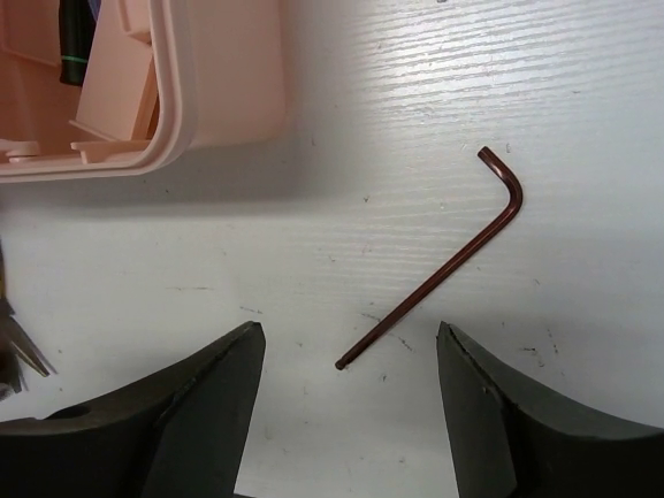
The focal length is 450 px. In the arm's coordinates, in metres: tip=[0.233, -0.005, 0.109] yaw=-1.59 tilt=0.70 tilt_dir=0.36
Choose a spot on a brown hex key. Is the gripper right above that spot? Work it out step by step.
Brown hex key: at (489, 158)
Where the gripper would land: (412, 270)
Gap right in the picture ≈ 0.037 m
Gap up in the picture ≈ 0.059 m
Picture right, in the arm's axes = (cos(yaw), sin(yaw)) = (cos(-1.59), sin(-1.59)) = (-0.019, -1.000)
Picture up, in the arm's axes = (-sin(yaw), cos(yaw)) = (1.000, -0.019)
Move = gap right * picture right + gap up * picture up = 0.037 * (-0.019, -1.000) + 0.059 * (1.000, -0.019) = (0.058, -0.038) m
New position = tip + move = (0.233, -0.005) + (0.058, -0.038) = (0.291, -0.043) m
Length of the move = sqrt(0.058^2 + (-0.038)^2) = 0.069 m
Lined up (within 0.02 m)? 0.069 >= 0.02, so no
